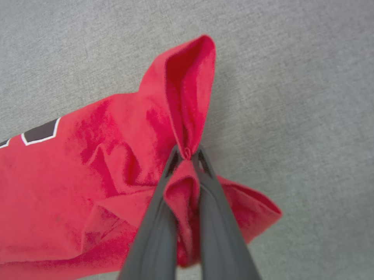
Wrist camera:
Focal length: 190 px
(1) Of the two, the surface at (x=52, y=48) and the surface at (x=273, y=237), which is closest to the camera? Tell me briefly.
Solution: Looks like the surface at (x=273, y=237).
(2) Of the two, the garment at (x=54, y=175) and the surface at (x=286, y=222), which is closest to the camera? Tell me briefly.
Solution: Looks like the surface at (x=286, y=222).
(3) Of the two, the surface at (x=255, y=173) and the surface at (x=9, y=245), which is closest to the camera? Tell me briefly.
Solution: Looks like the surface at (x=255, y=173).
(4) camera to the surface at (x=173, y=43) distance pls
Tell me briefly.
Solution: About 15.1 cm.
